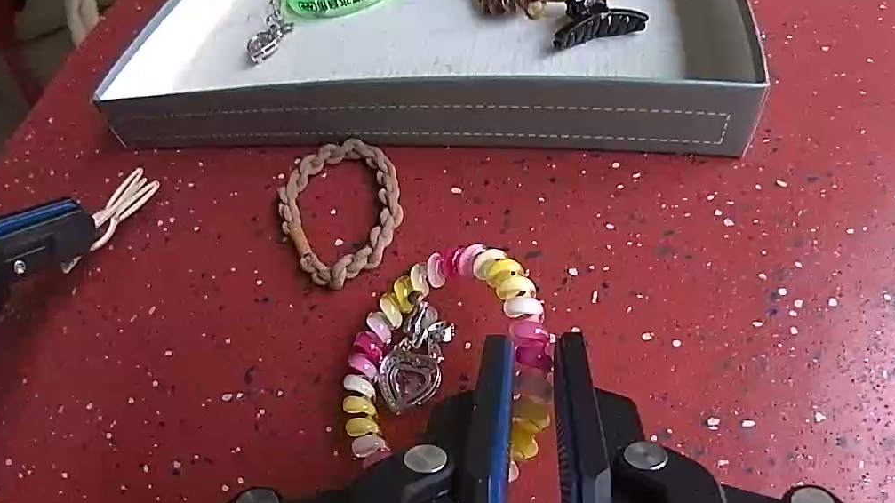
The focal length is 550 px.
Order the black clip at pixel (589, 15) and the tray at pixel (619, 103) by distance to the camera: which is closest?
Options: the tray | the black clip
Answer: the tray
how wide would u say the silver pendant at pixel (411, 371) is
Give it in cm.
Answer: 1.6 centimeters
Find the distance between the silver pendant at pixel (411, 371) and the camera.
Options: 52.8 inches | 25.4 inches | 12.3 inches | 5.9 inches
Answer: 5.9 inches
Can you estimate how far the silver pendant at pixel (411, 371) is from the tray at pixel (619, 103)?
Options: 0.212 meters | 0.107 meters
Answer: 0.107 meters
